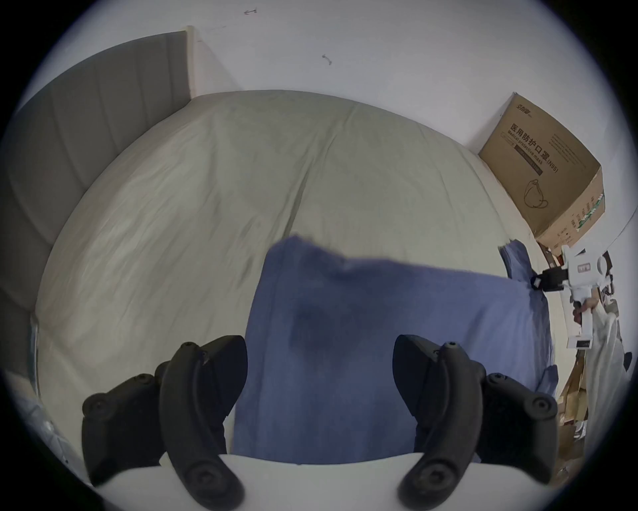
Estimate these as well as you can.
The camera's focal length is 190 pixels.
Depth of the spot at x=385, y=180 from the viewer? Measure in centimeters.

30.4

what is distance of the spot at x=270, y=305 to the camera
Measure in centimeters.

16.7

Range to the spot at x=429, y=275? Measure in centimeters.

21.3

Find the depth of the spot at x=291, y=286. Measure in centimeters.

17.8

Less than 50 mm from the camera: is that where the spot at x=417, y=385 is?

Nope.

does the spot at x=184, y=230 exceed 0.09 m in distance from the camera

Yep.

